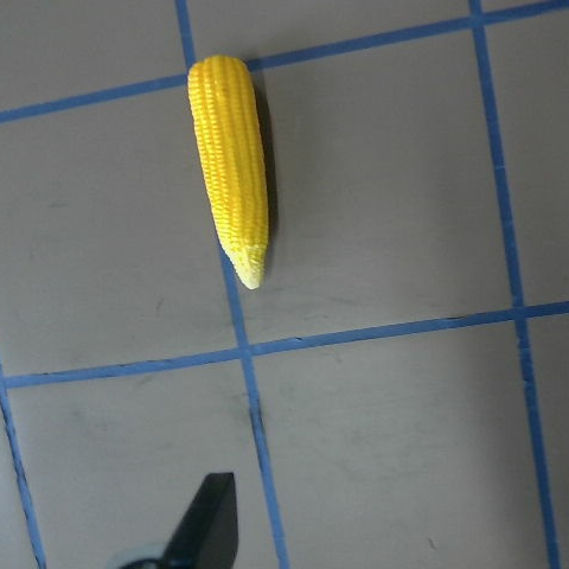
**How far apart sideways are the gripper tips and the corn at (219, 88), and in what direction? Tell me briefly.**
Estimate: 11.8 centimetres left.

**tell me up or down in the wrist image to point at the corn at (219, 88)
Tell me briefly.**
Direction: up.

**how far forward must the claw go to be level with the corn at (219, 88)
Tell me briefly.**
28.3 centimetres more.

